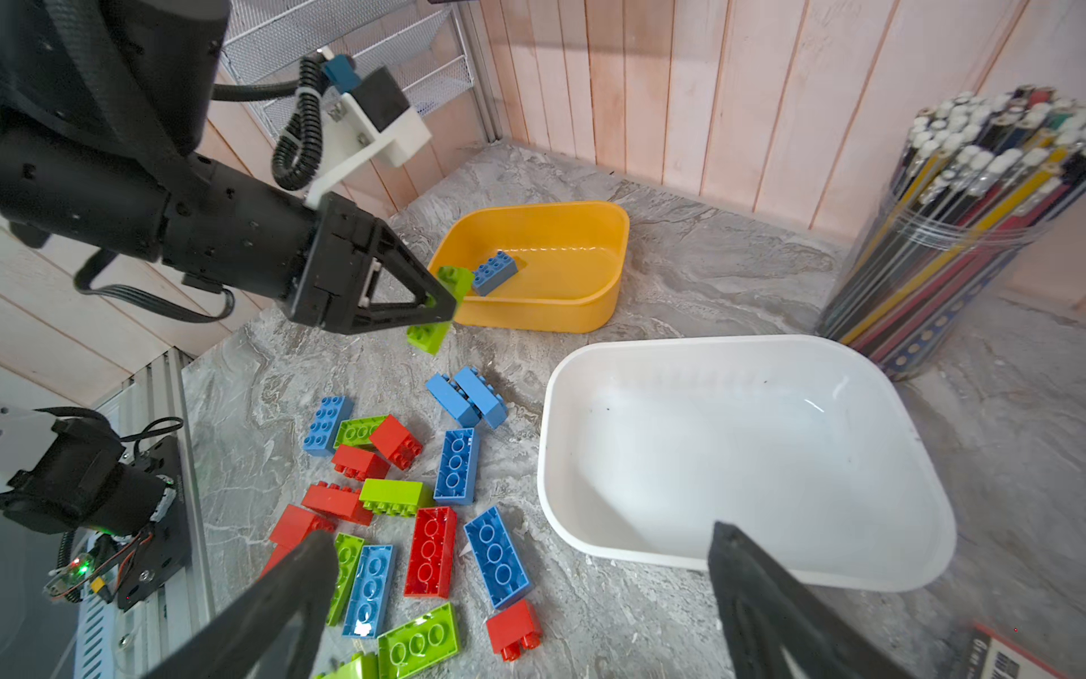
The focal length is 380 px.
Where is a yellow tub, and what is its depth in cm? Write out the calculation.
Location: (578, 276)
Edge pixels: (432, 259), (623, 269)
Apparent size = sqrt((623 - 432)^2 + (269 - 259)^2) = 191 px
True size ≈ 24.8 cm
Depth = focal length * true size / apparent size = 380 * 24.8 / 191 = 49.3 cm
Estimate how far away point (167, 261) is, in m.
0.178
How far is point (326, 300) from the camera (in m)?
0.198
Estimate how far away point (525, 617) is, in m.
0.268
